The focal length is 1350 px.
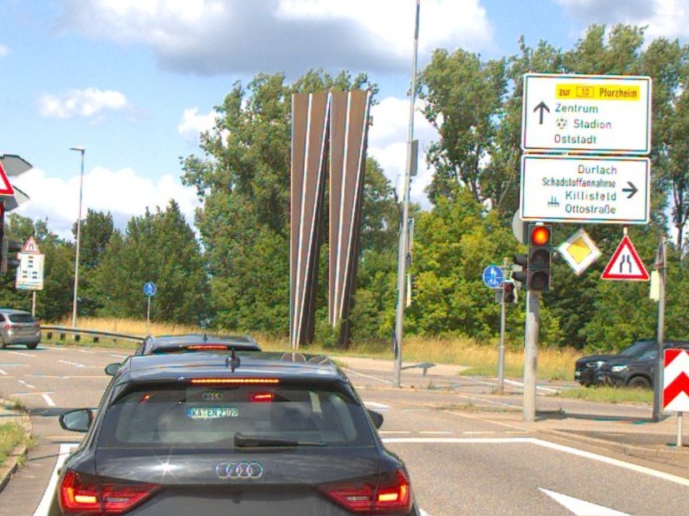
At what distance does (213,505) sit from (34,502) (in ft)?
22.0

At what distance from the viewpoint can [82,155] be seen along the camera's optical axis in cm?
5983

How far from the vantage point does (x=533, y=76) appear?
2419 cm

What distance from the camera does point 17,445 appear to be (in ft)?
53.5

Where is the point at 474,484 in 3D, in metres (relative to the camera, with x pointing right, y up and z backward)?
(1.31, -2.18, -13.62)

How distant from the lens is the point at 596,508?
11914 millimetres

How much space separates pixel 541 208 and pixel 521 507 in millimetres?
12475

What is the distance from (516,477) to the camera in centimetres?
1431

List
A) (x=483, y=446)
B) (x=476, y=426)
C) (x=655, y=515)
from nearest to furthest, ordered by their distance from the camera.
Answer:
1. (x=655, y=515)
2. (x=483, y=446)
3. (x=476, y=426)

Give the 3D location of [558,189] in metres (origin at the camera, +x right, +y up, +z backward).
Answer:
(3.73, 1.13, -24.01)

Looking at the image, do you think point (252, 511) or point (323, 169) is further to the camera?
point (323, 169)

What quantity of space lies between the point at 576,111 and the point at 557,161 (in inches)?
35.7

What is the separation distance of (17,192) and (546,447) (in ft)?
31.1

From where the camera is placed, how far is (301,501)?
5.77 m

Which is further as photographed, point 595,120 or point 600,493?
point 595,120

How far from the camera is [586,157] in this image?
24.0 metres

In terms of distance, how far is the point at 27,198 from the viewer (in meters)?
22.1

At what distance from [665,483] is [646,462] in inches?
77.3

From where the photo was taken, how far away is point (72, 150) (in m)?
59.8

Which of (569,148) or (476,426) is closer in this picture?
(476,426)

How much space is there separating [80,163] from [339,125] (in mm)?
12758

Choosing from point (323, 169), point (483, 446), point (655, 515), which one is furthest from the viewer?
point (323, 169)

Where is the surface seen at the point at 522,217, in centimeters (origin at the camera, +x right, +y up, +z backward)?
(306, 65, -2362)
